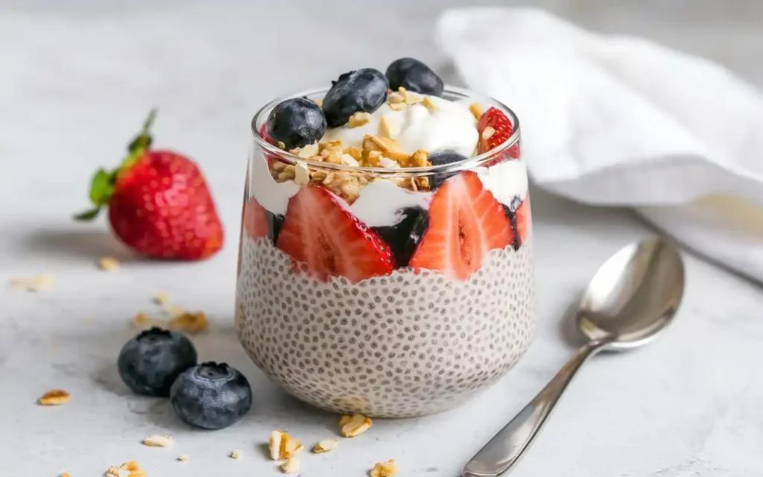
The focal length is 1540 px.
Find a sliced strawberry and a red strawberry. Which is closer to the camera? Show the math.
Sliced strawberry: at (331, 239), depth ≈ 35.3 cm
Red strawberry: at (158, 203), depth ≈ 47.3 cm
Comparison: 35.3 < 47.3
Answer: sliced strawberry
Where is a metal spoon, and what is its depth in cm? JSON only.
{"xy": [606, 326], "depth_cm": 42.9}
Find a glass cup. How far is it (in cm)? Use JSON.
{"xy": [399, 296], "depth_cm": 35.7}
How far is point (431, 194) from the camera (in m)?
0.349
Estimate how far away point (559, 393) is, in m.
0.391
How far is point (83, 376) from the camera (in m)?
0.412
